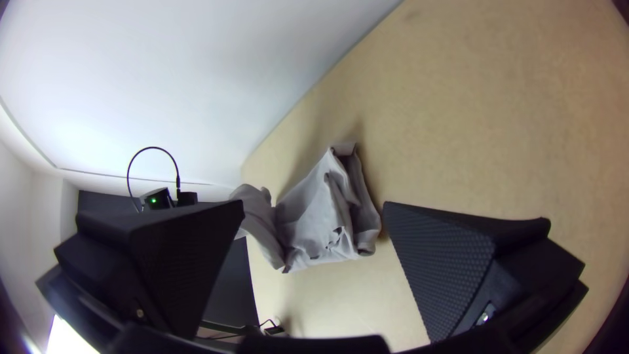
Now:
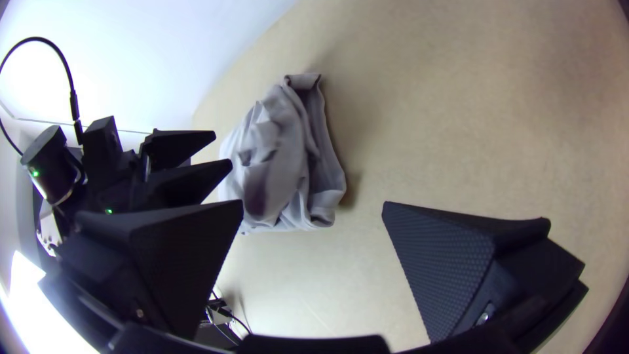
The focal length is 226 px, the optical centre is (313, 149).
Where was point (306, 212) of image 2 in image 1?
[354, 246]
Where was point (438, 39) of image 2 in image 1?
[437, 111]
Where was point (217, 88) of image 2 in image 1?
[262, 145]
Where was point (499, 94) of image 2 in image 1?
[481, 150]
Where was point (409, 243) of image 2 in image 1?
on the gripper
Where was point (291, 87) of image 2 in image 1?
[335, 155]
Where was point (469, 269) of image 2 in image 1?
on the gripper
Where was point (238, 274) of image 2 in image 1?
[297, 301]
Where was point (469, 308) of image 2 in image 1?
on the gripper
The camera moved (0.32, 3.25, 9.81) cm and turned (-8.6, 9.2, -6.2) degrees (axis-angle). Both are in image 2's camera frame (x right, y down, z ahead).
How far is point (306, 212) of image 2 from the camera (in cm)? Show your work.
In image 1: (354, 246)
Lens distortion: too large to triangulate
Estimated depth ~ 23.6 cm
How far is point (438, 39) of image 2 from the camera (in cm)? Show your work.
In image 1: (437, 111)
Lens distortion: too large to triangulate
Estimated depth ~ 17.5 cm
